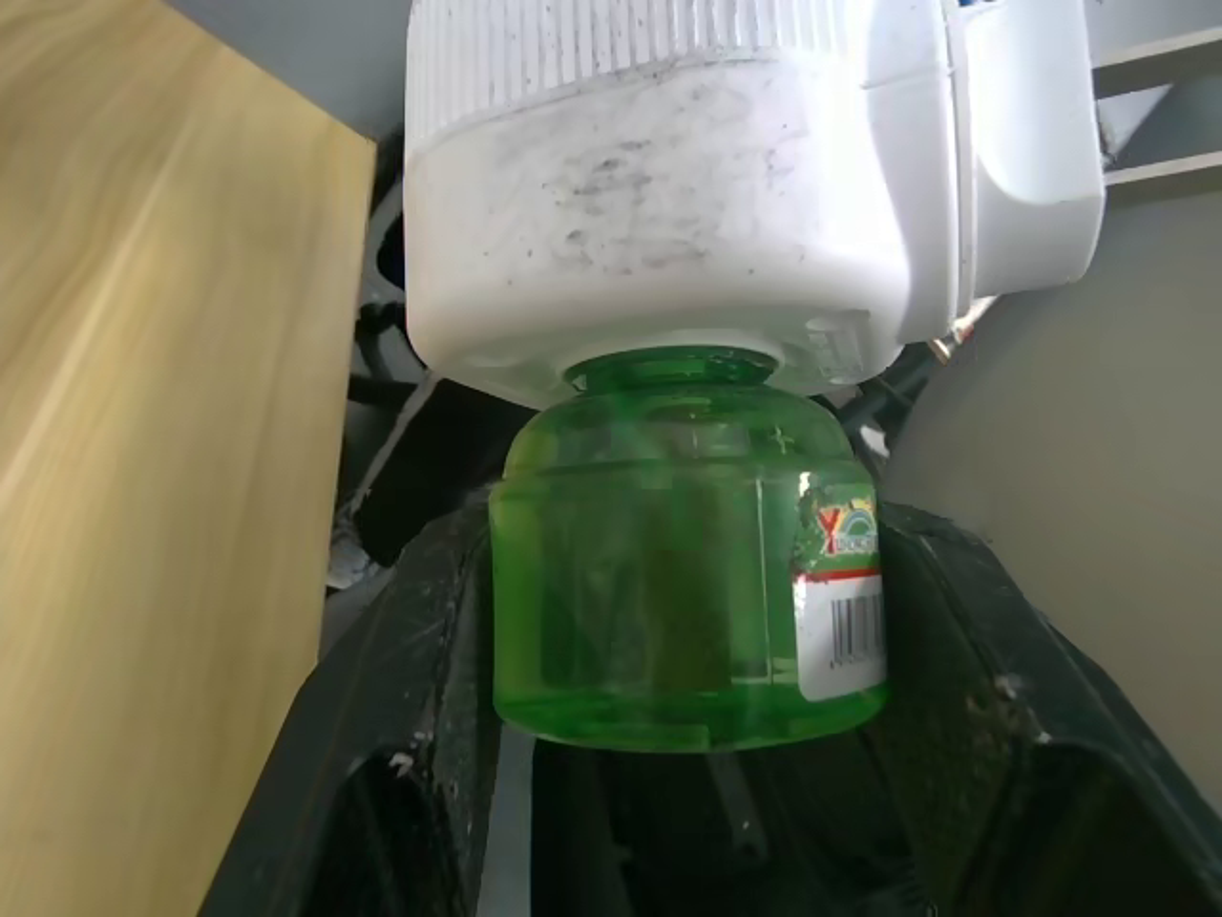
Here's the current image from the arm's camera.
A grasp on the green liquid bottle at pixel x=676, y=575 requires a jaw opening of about 4 centimeters.
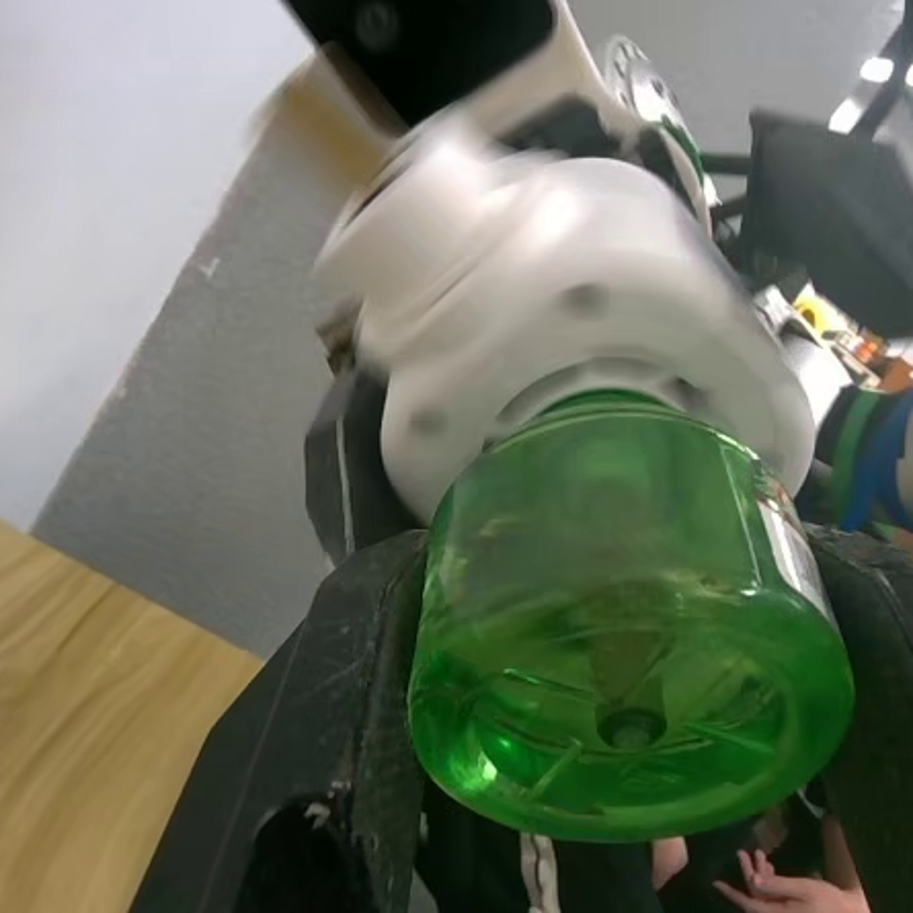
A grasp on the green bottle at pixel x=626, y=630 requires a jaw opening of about 4 centimeters.
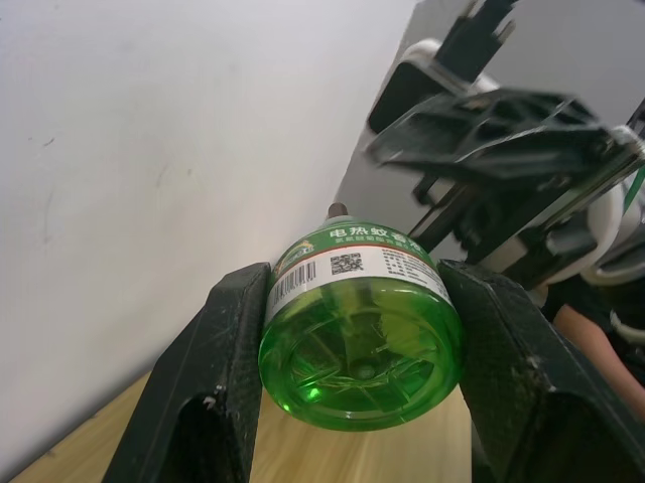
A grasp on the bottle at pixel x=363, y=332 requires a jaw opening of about 4 centimeters.
